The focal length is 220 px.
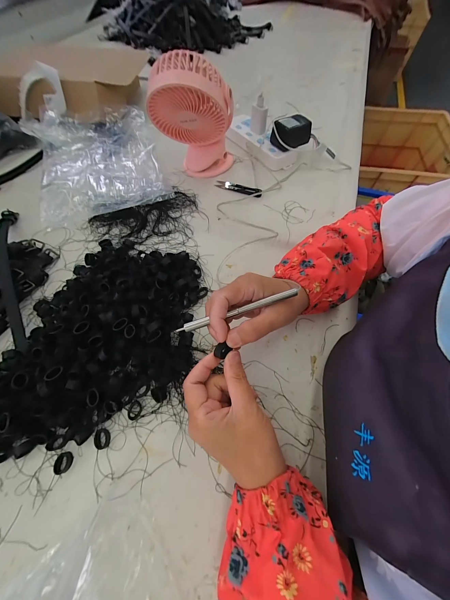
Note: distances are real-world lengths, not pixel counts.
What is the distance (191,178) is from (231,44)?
2.575 ft

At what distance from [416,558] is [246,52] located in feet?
4.270

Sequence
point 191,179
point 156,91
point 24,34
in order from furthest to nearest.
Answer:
point 24,34 > point 191,179 > point 156,91

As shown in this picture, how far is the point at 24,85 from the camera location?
0.494 m

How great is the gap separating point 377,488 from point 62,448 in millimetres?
318

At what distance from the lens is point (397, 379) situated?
6.78 inches

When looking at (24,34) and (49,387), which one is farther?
(24,34)

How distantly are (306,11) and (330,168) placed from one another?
1169 mm

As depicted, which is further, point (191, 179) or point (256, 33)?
point (256, 33)

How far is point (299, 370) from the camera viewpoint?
30.0 centimetres

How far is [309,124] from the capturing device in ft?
1.528

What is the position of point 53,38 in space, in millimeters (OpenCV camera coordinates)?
(-596, -911, 775)

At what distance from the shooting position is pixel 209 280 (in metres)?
0.365

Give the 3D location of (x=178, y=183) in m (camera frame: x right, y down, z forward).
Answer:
(-0.098, -0.243, 0.465)

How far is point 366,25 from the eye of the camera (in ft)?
3.030

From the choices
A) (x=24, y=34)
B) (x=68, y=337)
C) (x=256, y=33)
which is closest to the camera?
(x=68, y=337)

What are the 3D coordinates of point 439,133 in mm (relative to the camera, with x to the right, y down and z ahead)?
(1143, -889, 1185)

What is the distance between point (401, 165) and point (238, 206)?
1.551 metres

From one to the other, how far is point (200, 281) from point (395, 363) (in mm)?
270

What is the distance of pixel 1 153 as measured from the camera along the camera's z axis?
18.80 inches

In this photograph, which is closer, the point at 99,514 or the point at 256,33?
the point at 99,514

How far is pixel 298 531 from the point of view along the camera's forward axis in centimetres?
16.8

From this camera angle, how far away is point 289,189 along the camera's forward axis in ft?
1.520
